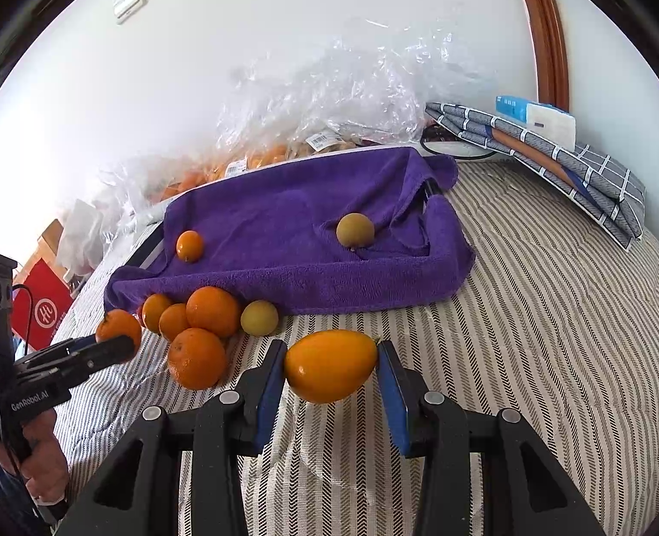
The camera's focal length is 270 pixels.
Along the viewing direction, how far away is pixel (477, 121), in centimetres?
Roughly 25.5 cm.
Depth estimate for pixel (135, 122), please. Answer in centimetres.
Roughly 41.6 cm.
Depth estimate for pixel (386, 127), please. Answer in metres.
I'd say 0.316 m.
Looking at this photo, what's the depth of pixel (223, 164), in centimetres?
The camera is 44.3 cm from pixel (223, 164).
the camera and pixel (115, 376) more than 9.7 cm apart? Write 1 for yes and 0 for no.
1
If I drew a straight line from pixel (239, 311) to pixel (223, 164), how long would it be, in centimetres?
I get 37.9 cm.
